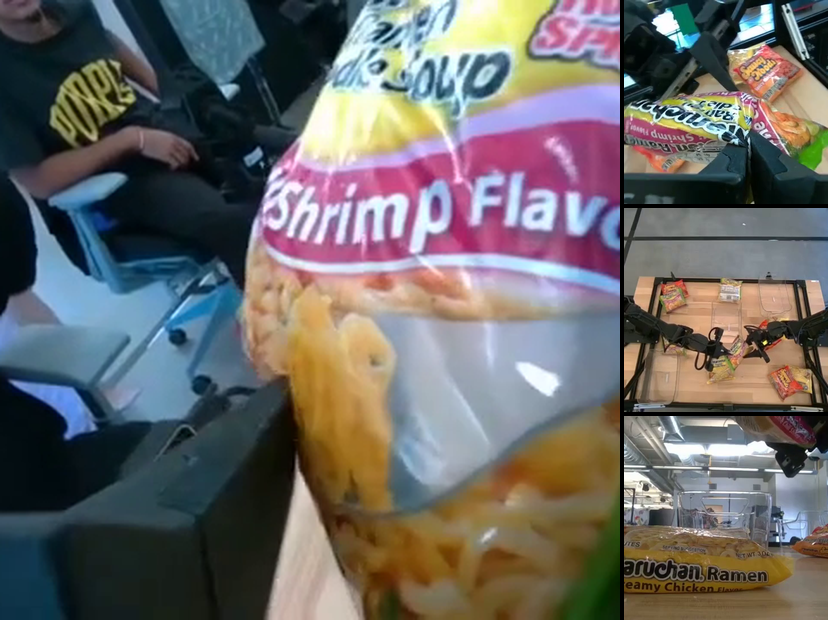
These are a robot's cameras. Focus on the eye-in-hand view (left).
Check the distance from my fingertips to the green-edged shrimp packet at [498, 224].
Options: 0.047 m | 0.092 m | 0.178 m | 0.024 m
0.047 m
